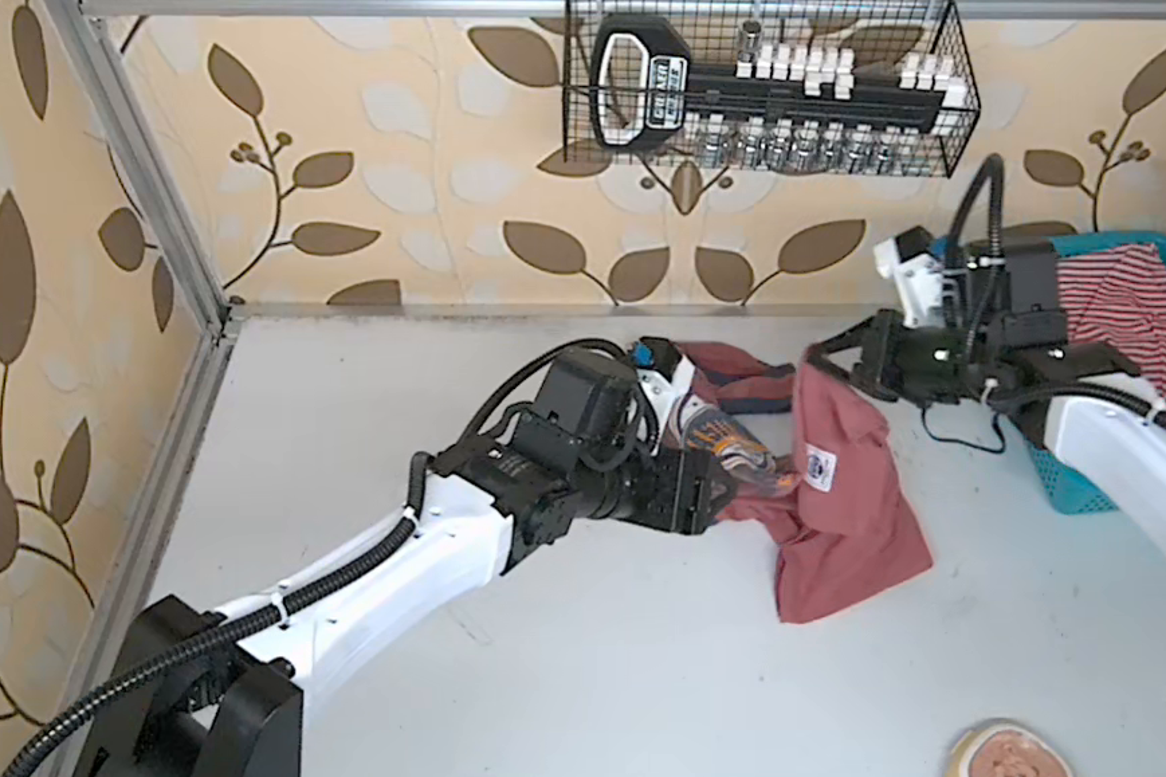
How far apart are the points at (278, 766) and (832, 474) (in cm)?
60.3
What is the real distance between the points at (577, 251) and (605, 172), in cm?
12.0
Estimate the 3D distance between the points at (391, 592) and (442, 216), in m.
0.717
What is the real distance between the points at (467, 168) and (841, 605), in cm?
61.7
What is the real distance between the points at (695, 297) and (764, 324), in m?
0.097
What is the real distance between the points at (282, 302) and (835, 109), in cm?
76.2
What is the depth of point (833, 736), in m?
0.892
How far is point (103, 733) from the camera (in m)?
0.470
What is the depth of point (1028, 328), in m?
0.727
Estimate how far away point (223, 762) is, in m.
0.443
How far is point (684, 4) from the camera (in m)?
0.928
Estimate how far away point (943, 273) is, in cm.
83.0
